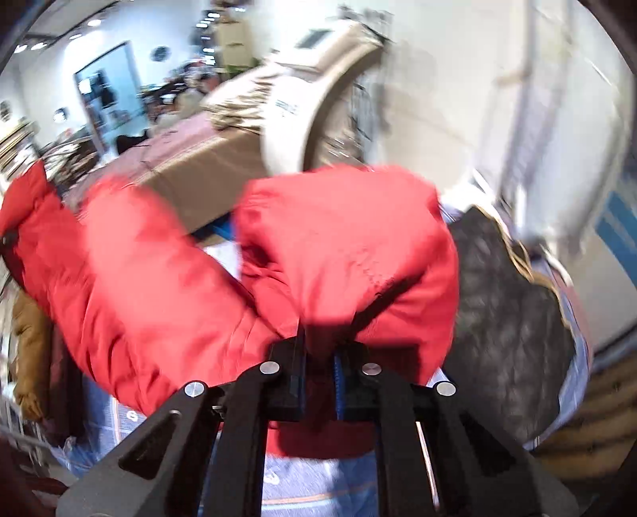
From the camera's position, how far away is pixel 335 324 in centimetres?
9.7

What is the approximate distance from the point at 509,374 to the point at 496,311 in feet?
0.346

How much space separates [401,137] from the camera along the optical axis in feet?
3.425

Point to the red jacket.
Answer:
(346, 247)

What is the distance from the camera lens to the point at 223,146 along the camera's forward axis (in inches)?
42.22

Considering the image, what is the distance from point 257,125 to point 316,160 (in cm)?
47.1

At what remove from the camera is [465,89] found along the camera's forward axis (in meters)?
0.611

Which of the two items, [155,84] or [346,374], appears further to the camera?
[155,84]

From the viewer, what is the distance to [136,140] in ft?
5.895

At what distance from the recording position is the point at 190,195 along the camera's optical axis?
3.696 feet

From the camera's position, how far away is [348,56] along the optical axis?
0.608 metres

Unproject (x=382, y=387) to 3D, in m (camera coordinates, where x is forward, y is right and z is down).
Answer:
(0.068, 0.020, 0.041)

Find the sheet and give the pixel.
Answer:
(319, 485)

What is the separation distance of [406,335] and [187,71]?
4.911 meters

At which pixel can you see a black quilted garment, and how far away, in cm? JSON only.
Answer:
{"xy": [510, 310], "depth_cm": 29.6}

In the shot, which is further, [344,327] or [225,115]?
[225,115]

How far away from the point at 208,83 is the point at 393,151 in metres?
2.471

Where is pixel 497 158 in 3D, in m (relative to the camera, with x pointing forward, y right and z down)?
(0.495, 0.488, -0.272)

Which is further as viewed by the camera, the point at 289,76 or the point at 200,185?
the point at 200,185

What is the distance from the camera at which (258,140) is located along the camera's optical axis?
1157 mm
